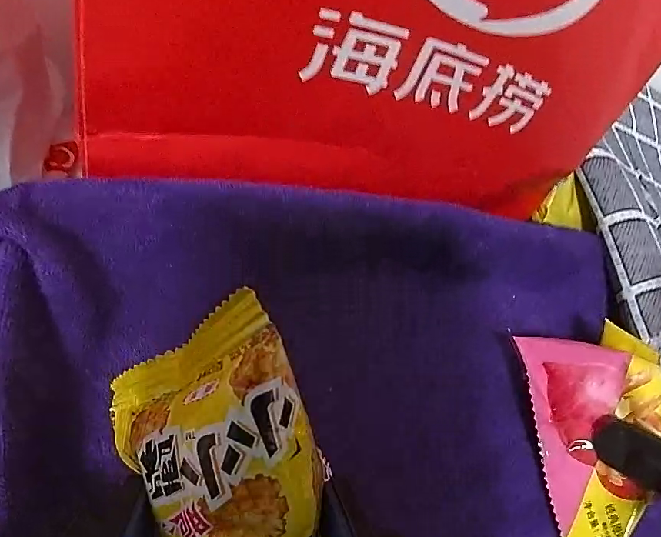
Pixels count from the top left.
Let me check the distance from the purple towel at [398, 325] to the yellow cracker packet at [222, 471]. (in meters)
about 0.115 meters
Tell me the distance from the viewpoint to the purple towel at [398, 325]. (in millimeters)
about 185 millimeters
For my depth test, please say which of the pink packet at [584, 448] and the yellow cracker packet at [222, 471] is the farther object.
the pink packet
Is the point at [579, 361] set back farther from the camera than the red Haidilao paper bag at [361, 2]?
yes
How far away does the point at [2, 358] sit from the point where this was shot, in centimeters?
about 9.6 centimeters
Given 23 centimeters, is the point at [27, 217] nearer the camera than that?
yes
